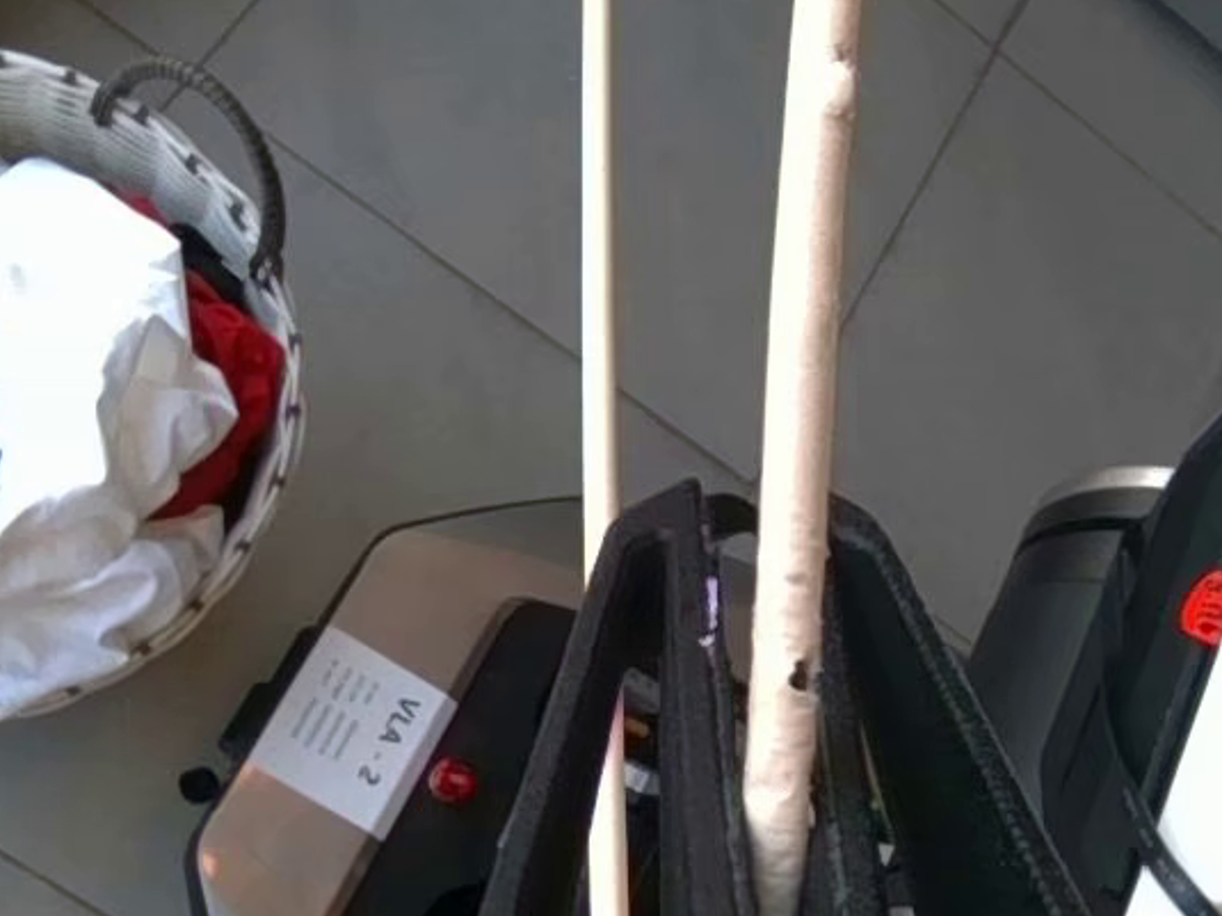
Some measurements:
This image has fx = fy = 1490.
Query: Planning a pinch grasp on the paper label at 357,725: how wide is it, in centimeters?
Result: That'd be about 9.8 centimeters.
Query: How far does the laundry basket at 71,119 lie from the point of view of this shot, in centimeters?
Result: I'd say 86.8 centimeters.
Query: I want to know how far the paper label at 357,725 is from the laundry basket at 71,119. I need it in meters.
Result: 0.399 meters
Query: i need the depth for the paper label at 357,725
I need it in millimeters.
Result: Looks like 930 millimeters.
